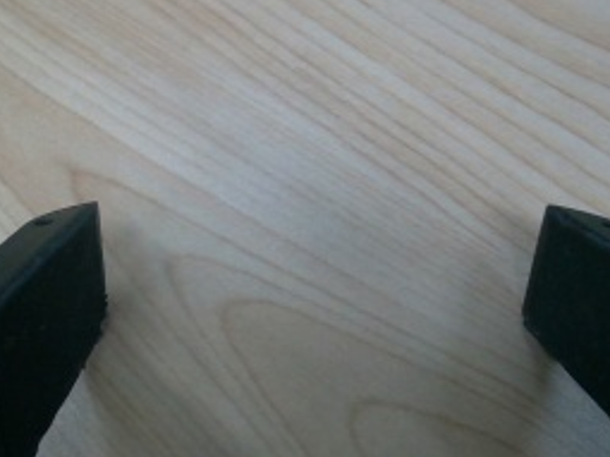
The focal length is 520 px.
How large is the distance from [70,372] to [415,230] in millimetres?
71

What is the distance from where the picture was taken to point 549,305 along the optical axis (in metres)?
0.09

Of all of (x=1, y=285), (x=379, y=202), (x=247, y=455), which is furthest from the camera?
(x=379, y=202)

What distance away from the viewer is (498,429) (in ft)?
0.32

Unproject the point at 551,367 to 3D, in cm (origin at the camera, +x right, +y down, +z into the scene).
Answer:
(4.6, 2.6, 10.2)

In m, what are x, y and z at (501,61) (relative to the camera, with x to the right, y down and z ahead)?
(0.049, -0.042, 0.134)

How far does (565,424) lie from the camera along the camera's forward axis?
97 millimetres

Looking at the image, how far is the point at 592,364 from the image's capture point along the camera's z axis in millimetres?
79

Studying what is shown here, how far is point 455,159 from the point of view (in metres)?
0.12

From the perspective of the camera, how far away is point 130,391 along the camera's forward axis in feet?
0.31

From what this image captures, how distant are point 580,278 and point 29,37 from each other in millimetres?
135

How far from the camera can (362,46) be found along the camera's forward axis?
0.13 meters

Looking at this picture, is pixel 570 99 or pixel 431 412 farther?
pixel 570 99

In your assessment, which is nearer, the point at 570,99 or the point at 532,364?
the point at 532,364

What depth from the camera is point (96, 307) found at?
0.10 m

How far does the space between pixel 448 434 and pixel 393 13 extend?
10.4cm

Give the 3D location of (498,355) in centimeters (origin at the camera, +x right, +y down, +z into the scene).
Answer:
(3.6, 2.4, 10.2)

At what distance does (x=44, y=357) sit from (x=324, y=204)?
0.06 meters

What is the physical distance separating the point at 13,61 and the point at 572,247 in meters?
0.13

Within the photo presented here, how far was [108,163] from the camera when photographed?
0.375 feet

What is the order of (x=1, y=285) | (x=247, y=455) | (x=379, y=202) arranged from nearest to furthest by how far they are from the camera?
1. (x=1, y=285)
2. (x=247, y=455)
3. (x=379, y=202)

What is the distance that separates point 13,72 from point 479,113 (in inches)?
4.54

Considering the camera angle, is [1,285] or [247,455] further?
[247,455]
